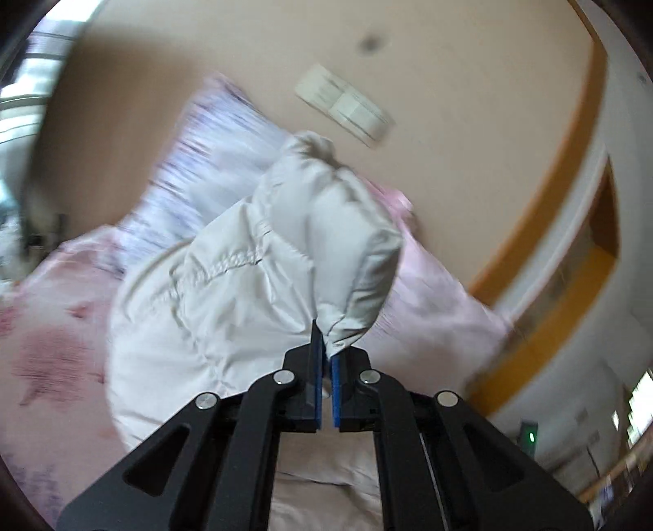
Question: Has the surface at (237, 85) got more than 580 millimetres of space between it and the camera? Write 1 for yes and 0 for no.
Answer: 0

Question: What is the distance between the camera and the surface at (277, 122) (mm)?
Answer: ~441 millimetres

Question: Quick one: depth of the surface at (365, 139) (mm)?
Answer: ~472 millimetres

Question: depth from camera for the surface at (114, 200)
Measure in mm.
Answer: ~445 millimetres

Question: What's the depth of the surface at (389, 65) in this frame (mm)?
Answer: ~400 millimetres

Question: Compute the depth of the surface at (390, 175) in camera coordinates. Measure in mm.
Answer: ~511 millimetres

